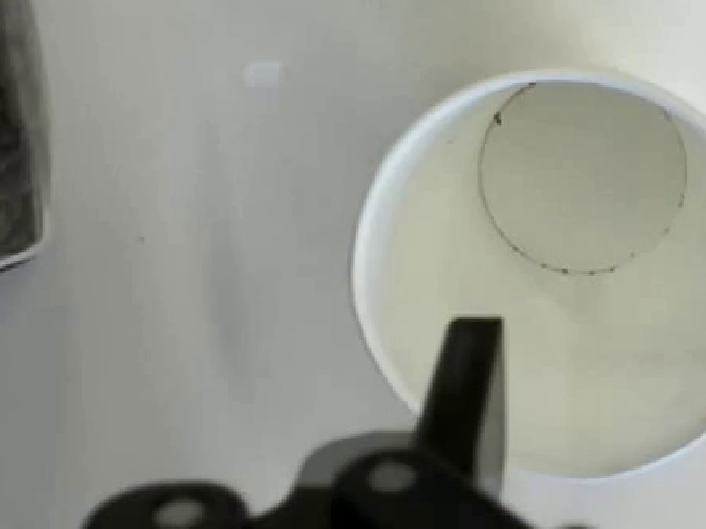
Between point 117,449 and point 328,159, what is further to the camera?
point 117,449

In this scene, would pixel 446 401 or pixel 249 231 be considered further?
pixel 249 231

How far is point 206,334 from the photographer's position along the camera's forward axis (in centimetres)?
38.2

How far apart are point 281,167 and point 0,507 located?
0.491 feet

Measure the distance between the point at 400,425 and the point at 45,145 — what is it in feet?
0.446

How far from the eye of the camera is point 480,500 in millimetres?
112

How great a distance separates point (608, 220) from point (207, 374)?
13.5cm

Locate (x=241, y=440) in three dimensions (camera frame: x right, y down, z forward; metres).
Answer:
(-0.034, 0.056, 0.390)

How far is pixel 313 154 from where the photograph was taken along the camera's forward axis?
359 mm

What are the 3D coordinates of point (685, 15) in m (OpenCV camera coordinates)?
(0.094, -0.071, 0.324)

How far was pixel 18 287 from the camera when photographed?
391 mm

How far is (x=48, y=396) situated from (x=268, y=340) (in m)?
0.073

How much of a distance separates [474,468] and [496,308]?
213 mm

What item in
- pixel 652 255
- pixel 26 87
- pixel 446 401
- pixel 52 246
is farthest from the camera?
pixel 52 246

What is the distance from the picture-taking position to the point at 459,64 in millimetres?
342

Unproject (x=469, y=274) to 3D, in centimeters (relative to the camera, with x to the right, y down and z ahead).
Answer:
(3.3, 0.3, 33.7)

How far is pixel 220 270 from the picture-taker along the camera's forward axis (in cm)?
37.5

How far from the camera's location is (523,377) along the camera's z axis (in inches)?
12.03

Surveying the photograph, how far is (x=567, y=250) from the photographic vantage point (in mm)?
349

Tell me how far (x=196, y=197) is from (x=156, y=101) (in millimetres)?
30

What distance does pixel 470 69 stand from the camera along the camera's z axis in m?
0.342

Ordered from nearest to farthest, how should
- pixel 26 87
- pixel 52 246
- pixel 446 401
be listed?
pixel 446 401 < pixel 26 87 < pixel 52 246

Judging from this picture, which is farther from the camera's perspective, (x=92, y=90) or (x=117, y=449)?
(x=117, y=449)
